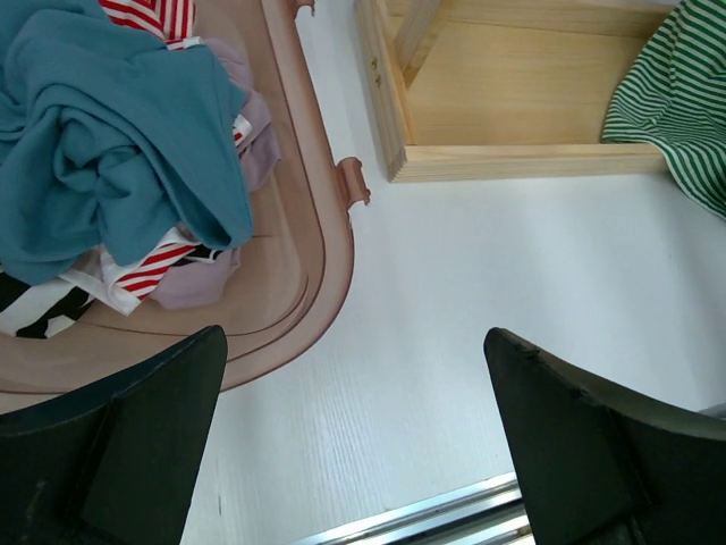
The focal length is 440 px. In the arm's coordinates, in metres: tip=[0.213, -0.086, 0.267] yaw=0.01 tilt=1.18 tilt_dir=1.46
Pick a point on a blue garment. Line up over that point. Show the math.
Blue garment: at (117, 147)
Where the gripper would land: (275, 380)
Gap right in the picture ≈ -0.120 m
Gap up in the picture ≈ 0.127 m
Picture right, in the arm's axes = (cos(yaw), sin(yaw)) = (cos(0.01), sin(0.01)) = (1.000, 0.010)
Picture up, in the arm's axes = (-sin(yaw), cos(yaw)) = (-0.010, 1.000)
Move = gap right × picture right + gap up × picture up = -0.120 × (1.000, 0.010) + 0.127 × (-0.010, 1.000) = (-0.121, 0.126) m
New position = tip + move = (0.213, -0.086) + (-0.121, 0.126) = (0.092, 0.040) m
Distance to move = √((-0.121)² + 0.126²) = 0.175 m
Lined up before moving (within 0.02 m)? 0.175 ≥ 0.02, so no
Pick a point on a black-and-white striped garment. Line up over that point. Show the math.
Black-and-white striped garment: at (34, 311)
Where the gripper would land: (275, 380)
Gap right in the picture ≈ -0.174 m
Gap up in the picture ≈ 0.037 m
Picture right, in the arm's axes = (cos(yaw), sin(yaw)) = (cos(0.01), sin(0.01)) = (1.000, 0.010)
Picture up, in the arm's axes = (-sin(yaw), cos(yaw)) = (-0.010, 1.000)
Move = gap right × picture right + gap up × picture up = -0.174 × (1.000, 0.010) + 0.037 × (-0.010, 1.000) = (-0.174, 0.035) m
New position = tip + move = (0.213, -0.086) + (-0.174, 0.035) = (0.039, -0.051) m
Distance to move = √((-0.174)² + 0.035²) = 0.177 m
Lined up before moving (within 0.02 m)? 0.177 ≥ 0.02, so no
